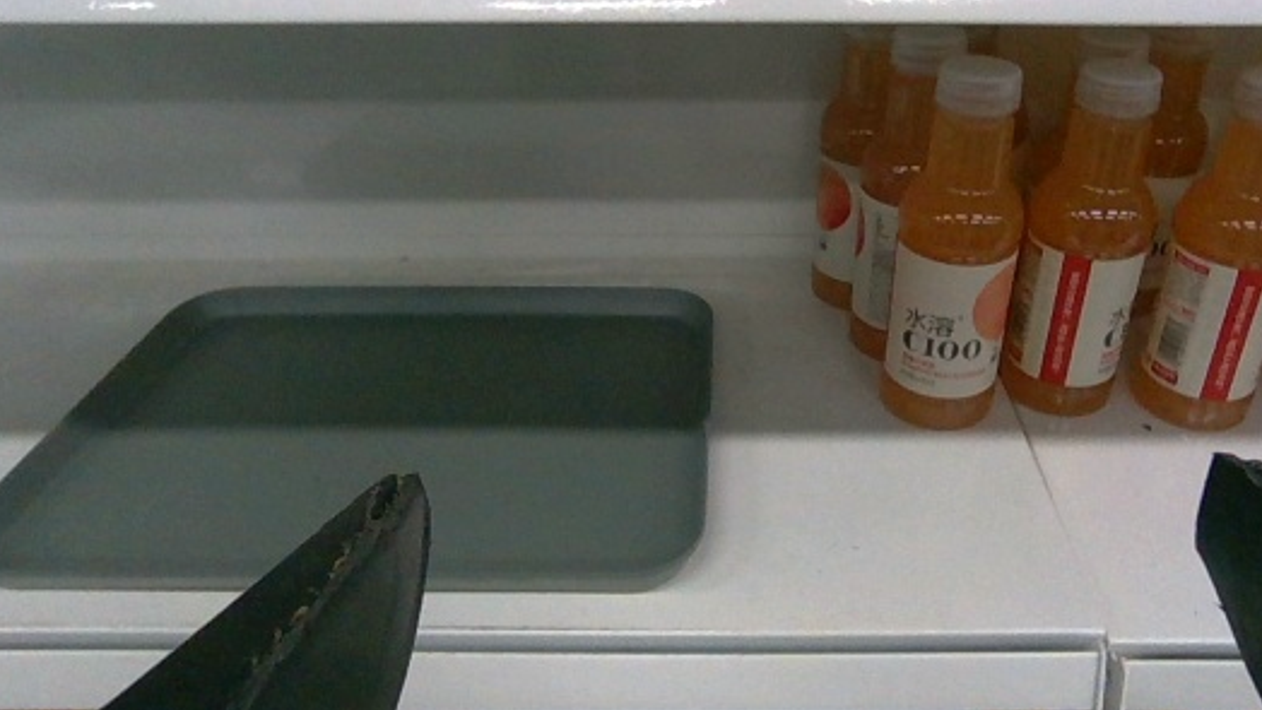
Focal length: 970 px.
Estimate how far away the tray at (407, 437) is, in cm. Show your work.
Real span ~ 34.7 cm
Edges: (47, 436), (705, 439)
Apparent span = sqrt((705 - 47)**2 + (439 - 436)**2) = 658 px
Distance from the camera = focal length * real span / apparent span = 970 * 34.7 / 658 = 51.2 cm
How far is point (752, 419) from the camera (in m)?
0.529
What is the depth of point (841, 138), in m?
0.579
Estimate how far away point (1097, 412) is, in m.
0.541
